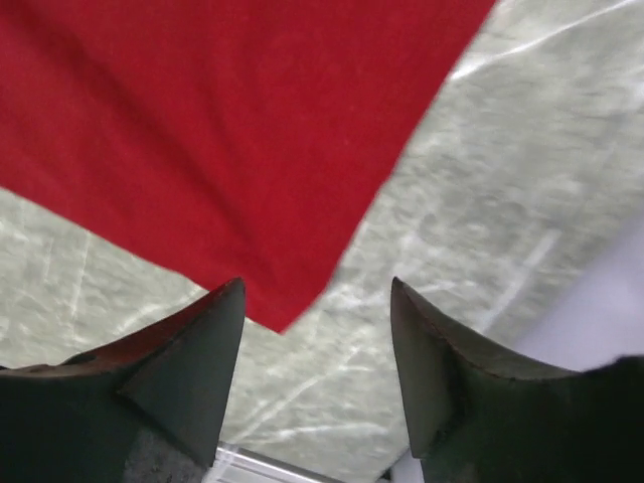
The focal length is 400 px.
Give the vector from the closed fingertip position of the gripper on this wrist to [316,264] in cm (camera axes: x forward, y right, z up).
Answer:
(12.7, -0.4, 0.1)

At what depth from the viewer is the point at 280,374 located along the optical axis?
1.060 feet

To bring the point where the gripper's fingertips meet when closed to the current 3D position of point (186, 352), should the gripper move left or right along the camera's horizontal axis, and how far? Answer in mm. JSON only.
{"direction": "left", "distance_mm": 27}

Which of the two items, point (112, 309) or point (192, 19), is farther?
point (112, 309)

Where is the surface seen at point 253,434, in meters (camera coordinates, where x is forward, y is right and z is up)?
(0.356, -0.069, -0.176)

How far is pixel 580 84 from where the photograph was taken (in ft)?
0.737

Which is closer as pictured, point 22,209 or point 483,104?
point 483,104

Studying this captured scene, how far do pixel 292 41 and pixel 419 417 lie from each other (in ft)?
0.636

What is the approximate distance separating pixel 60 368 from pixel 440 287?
0.252 m

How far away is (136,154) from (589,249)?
12.03 inches

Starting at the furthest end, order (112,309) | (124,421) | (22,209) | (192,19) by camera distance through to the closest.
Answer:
(112,309) → (22,209) → (192,19) → (124,421)

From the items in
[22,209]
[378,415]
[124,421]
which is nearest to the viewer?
[124,421]

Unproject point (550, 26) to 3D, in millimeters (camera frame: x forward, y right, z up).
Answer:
(211, 119, 115)

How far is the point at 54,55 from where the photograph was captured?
214 mm

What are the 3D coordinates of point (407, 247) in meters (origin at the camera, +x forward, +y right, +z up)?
(0.271, 0.053, -0.005)

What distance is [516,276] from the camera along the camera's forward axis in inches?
11.13

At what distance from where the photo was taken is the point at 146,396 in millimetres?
71

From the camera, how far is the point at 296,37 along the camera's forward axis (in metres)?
0.211

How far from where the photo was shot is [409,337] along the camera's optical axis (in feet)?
0.360

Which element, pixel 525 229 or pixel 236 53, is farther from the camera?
pixel 525 229

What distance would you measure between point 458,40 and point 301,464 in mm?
375

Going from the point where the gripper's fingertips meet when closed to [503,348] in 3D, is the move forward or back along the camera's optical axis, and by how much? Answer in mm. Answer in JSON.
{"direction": "back", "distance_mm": 65}

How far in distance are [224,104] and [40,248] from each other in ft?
0.547

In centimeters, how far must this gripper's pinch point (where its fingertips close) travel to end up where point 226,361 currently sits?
4.2

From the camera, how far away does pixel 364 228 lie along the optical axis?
0.265 metres

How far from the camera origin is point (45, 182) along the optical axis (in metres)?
0.246

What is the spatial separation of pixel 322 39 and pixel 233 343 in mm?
166
